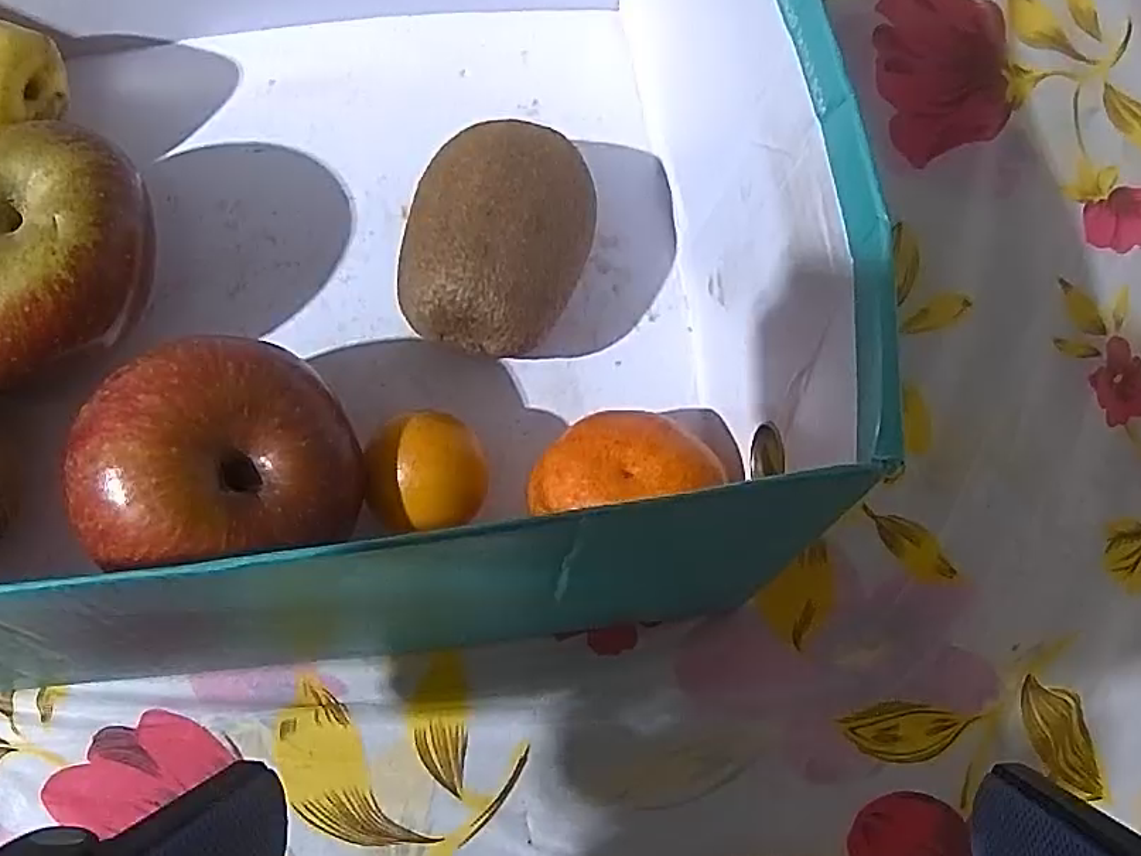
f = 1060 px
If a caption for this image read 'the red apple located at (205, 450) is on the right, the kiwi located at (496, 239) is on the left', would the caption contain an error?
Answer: Yes
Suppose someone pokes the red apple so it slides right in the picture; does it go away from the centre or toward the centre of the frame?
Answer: Toward the centre
